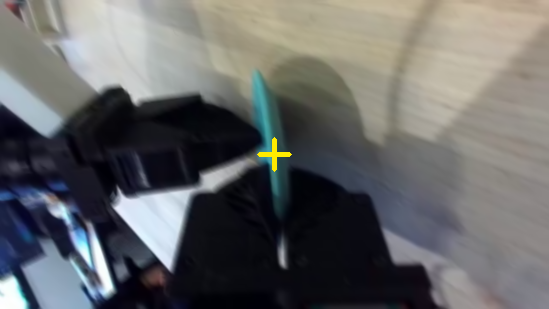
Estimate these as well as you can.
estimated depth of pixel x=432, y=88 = 6.1 inches
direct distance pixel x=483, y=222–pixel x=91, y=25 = 19.0 inches
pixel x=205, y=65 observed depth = 10.9 inches
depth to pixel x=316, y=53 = 7.7 inches
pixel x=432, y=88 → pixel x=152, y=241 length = 21.9 inches
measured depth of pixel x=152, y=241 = 22.6 inches
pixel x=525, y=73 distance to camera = 5.1 inches
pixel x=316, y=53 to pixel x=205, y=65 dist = 4.8 inches
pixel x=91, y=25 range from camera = 16.4 inches
